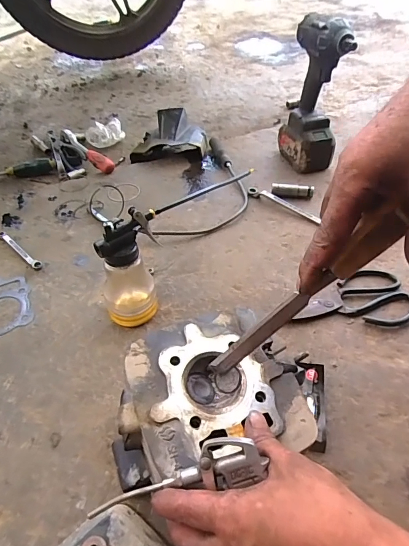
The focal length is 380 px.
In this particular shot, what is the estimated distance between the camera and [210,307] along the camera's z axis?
0.538 meters

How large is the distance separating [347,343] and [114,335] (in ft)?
1.011

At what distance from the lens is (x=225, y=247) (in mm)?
630

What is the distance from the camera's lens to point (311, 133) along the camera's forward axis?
2.416 ft

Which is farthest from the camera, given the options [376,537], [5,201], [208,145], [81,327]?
[208,145]

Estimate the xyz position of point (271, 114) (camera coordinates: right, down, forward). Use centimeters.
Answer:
(18.6, -43.8, 104.7)

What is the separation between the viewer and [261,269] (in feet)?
1.919

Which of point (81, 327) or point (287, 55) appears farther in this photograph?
point (287, 55)

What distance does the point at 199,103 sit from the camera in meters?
1.092

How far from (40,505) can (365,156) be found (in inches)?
16.91

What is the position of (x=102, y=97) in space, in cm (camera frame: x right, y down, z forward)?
(-30.2, -51.7, 111.5)

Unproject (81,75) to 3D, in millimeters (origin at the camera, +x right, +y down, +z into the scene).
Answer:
(-405, -649, 1243)

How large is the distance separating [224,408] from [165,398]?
2.14 inches

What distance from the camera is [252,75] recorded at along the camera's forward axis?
1219 millimetres

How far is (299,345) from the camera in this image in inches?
19.04

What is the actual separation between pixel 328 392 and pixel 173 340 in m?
0.200

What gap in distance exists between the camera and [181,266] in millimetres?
600

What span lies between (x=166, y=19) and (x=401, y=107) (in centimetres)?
119.4

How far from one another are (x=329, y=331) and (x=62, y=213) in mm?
522

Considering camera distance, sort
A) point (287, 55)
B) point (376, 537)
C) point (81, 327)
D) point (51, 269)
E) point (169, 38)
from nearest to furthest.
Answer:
point (376, 537) < point (81, 327) < point (51, 269) < point (287, 55) < point (169, 38)

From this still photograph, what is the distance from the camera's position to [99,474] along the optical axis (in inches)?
15.63

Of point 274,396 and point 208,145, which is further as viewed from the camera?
point 208,145

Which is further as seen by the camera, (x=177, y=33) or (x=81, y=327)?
(x=177, y=33)
